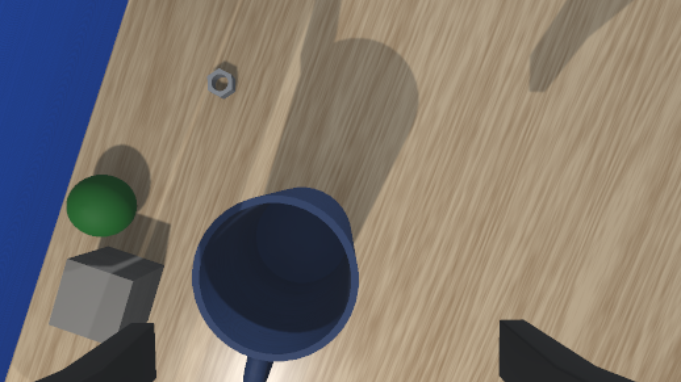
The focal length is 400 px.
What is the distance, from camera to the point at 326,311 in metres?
0.19

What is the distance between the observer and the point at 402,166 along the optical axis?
266mm

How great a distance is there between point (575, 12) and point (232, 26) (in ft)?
0.72

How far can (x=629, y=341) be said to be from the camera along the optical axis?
27.0cm

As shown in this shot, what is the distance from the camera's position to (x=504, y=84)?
26.4cm

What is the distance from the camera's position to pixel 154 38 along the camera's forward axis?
0.26m

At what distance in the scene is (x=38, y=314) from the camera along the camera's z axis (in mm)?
270

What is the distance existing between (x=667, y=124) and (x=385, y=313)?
0.21 meters

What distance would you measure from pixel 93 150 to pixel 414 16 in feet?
0.76

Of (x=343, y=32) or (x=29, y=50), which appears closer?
(x=343, y=32)

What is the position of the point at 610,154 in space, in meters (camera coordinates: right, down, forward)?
(0.171, -0.023, 0.266)

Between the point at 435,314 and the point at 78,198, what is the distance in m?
0.23

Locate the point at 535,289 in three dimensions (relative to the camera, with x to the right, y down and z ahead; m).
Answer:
(0.127, 0.064, 0.269)

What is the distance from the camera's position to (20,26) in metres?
0.56

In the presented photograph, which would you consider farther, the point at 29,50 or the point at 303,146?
the point at 29,50

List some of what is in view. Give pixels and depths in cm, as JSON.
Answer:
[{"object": "nut", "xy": [216, 78], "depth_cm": 26.0}, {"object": "cube", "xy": [105, 293], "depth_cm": 22.7}, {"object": "ball", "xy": [101, 205], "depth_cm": 23.0}, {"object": "mug", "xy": [276, 277], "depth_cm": 26.0}]

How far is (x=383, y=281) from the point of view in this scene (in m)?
0.27
